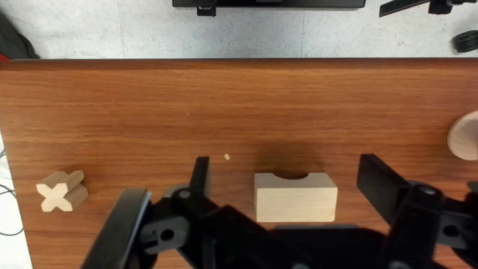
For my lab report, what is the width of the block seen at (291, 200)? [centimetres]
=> 3.1 centimetres.
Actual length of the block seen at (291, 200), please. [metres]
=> 0.059 metres.
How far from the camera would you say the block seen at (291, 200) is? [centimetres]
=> 19.8 centimetres.
